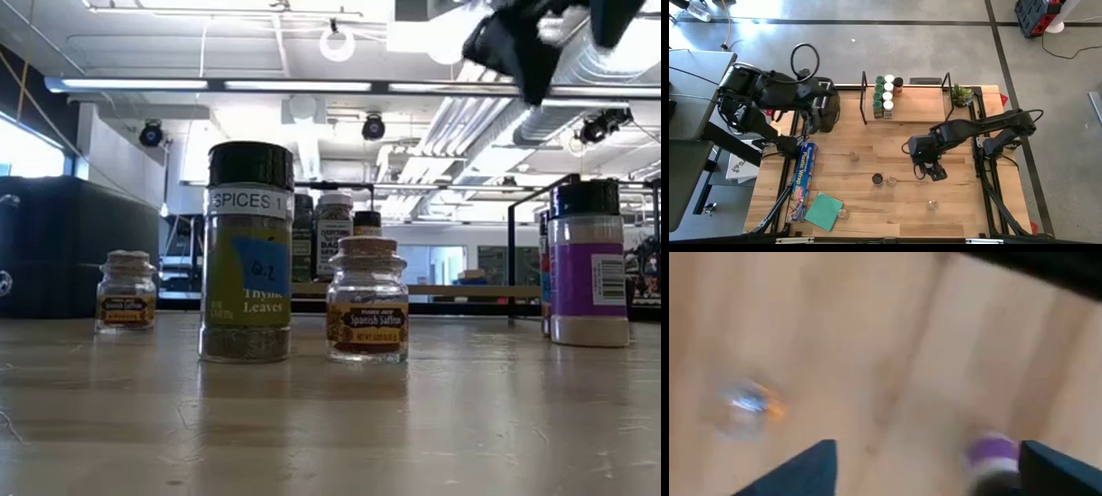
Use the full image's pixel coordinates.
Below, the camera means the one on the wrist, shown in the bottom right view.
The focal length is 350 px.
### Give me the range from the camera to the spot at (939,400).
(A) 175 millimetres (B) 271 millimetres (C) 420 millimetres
(B)

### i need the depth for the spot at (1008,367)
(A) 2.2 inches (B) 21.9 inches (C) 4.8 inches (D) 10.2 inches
(D)

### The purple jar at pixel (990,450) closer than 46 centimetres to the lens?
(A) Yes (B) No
(A)

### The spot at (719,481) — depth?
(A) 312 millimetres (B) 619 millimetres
(A)

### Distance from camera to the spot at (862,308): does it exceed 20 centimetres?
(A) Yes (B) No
(A)

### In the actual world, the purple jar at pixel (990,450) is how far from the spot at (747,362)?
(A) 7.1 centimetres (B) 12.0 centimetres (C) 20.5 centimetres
(C)

